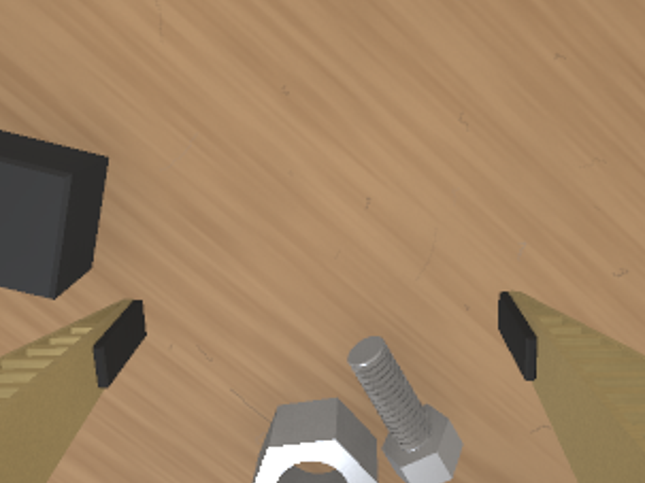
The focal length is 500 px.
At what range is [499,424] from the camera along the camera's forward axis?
164 millimetres

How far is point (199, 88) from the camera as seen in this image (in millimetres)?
130

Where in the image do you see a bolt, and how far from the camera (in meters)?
[411,428], 0.149 meters

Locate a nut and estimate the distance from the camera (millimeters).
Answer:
[316, 441], 149 millimeters

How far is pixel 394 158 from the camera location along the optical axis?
134 millimetres

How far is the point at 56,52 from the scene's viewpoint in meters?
0.13

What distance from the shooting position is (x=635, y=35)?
0.384 ft

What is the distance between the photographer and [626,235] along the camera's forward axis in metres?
0.14

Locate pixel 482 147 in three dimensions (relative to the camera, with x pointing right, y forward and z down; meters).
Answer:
(0.043, 0.131, -0.026)

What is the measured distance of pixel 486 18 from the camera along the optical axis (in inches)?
4.64

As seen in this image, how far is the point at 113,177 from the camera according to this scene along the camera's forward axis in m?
0.14
